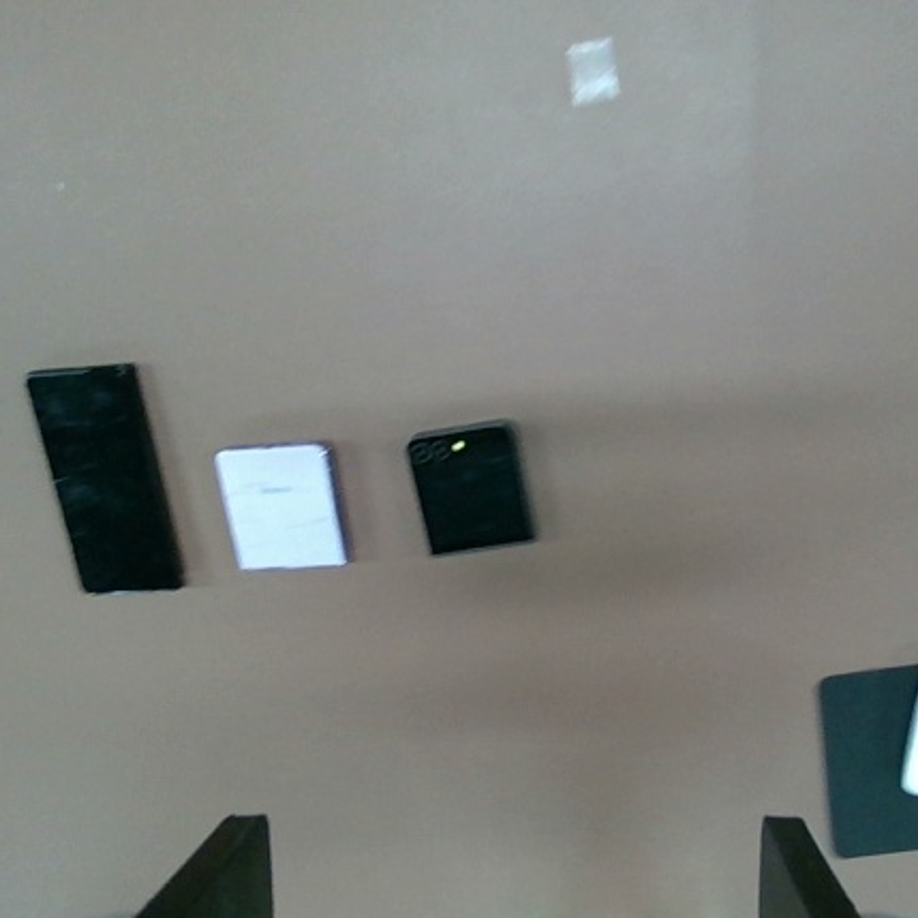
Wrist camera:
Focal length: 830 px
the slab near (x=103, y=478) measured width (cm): 7
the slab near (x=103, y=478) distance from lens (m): 0.55
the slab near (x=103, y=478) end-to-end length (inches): 6
